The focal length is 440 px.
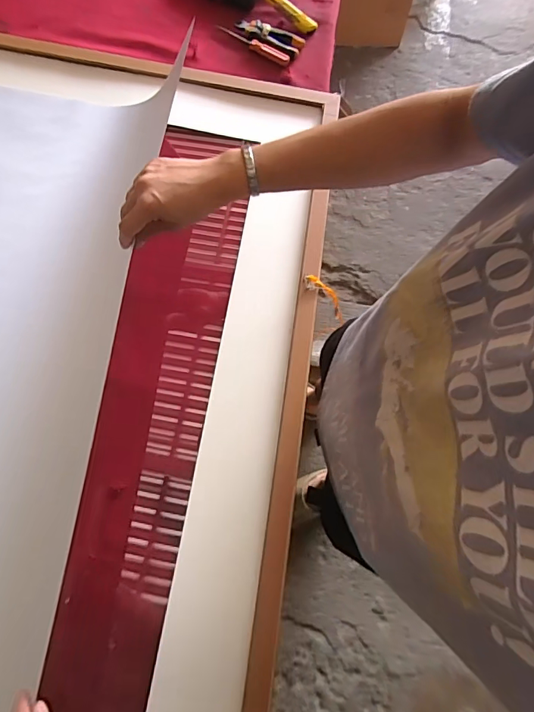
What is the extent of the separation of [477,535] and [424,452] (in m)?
0.073

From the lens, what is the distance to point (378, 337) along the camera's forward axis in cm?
46.3

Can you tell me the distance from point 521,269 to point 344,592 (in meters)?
1.250

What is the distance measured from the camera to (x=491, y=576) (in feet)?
1.026

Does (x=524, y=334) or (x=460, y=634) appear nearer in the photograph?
(x=524, y=334)

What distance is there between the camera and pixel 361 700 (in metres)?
1.313

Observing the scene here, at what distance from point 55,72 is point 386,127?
26.30 inches

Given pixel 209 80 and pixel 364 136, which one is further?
pixel 209 80

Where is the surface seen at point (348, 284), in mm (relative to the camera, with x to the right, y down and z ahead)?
(278, -295, 1538)

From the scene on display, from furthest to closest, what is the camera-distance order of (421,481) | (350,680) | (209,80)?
(350,680) > (209,80) > (421,481)

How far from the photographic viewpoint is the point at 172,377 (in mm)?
790

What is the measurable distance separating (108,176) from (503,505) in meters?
0.679

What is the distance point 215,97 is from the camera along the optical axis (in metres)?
0.719

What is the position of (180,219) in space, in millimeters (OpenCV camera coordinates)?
(-94, -155, 435)

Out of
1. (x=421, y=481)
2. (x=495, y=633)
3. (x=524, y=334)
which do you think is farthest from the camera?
(x=421, y=481)

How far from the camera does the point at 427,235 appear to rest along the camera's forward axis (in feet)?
5.206

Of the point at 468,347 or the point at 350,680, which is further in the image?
the point at 350,680

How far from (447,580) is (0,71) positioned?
95.2 cm

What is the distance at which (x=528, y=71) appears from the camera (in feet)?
0.949

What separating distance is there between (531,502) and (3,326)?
2.180ft

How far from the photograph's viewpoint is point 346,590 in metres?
1.373

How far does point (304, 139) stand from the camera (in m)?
0.401

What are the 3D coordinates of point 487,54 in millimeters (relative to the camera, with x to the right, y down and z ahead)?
(1021, -1428, 1821)
